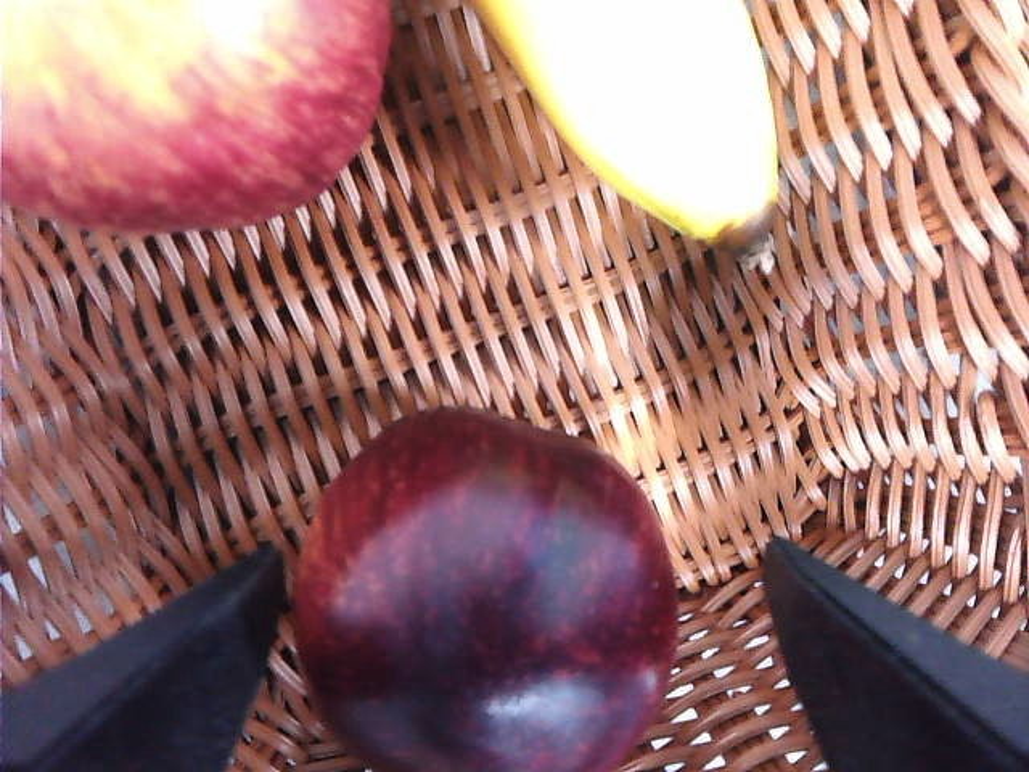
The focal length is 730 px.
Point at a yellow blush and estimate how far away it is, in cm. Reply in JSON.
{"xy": [179, 105], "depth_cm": 8.8}
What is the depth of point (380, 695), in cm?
9.7
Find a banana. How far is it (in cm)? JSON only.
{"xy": [658, 97], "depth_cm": 11.2}
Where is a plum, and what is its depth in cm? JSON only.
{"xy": [484, 597], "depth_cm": 9.4}
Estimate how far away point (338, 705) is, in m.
0.101
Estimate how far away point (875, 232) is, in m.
0.128
